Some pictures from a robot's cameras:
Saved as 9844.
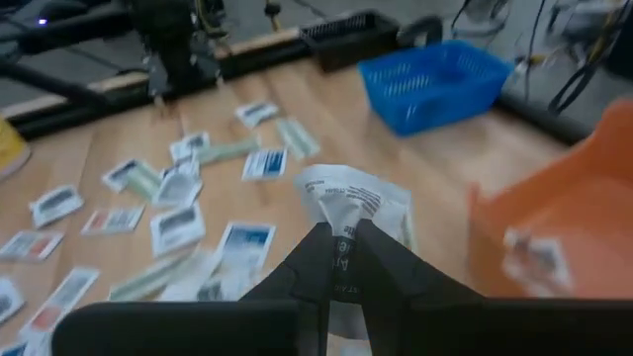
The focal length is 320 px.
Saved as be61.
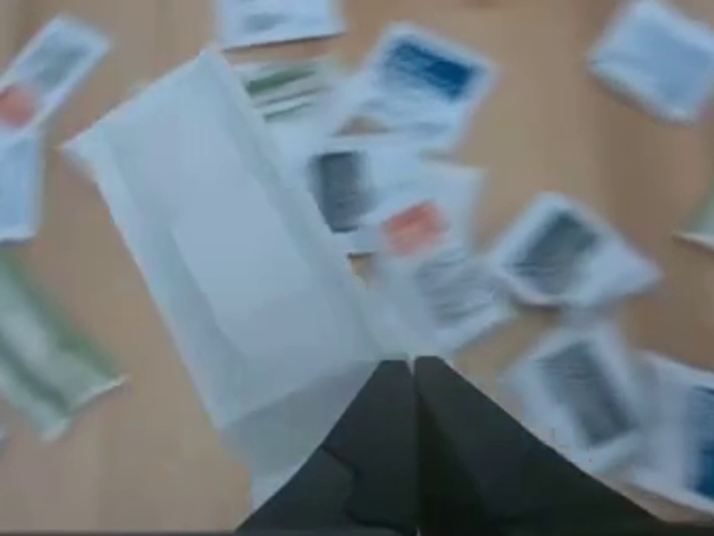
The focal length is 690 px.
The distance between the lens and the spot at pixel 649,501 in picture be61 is 24 cm.
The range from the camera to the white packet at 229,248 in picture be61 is 12 cm.
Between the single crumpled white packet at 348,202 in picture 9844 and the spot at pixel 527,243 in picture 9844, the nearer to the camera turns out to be the single crumpled white packet at 348,202 in picture 9844.
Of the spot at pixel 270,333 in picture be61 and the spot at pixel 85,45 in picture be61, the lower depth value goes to the spot at pixel 270,333 in picture be61.
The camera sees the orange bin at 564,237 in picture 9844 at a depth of 26 cm.
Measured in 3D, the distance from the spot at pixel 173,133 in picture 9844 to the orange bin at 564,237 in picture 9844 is 47 cm.
